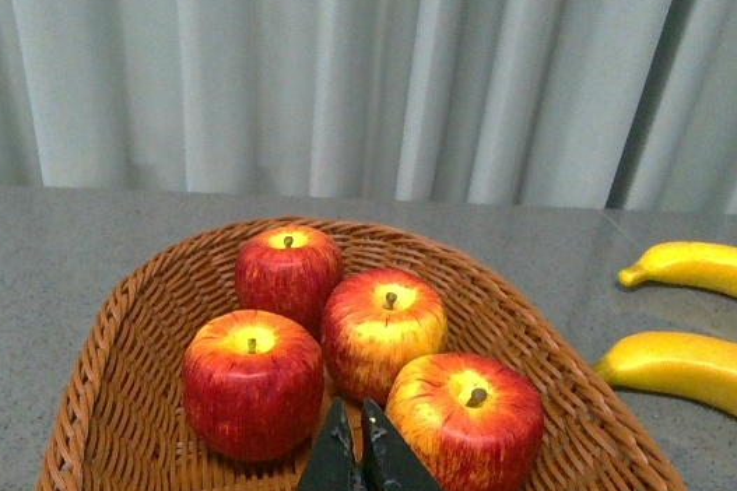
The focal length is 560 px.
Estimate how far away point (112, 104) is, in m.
0.624
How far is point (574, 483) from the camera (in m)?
0.241
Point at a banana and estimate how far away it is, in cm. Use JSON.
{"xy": [690, 365], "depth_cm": 34.0}
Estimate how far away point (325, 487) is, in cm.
7.2
